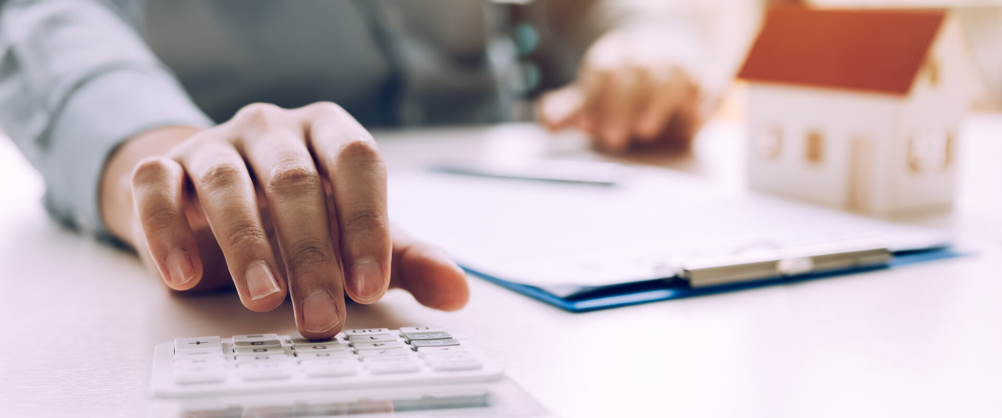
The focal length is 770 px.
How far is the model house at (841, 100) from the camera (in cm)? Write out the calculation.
Edges: (741, 79), (969, 79)
Real size ≈ 18.1 cm
Size in the image = 969 - 741 = 228 px
Depth = focal length · real size / size in the image = 770 · 18.1 / 228 = 61.1 cm
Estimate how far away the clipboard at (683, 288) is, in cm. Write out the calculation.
Edges: (468, 272), (964, 253)
Real size ≈ 25.6 cm
Size in the image = √((964 - 468)² + (272 - 253)²) = 496 px
Depth = focal length · real size / size in the image = 770 · 25.6 / 496 = 39.7 cm
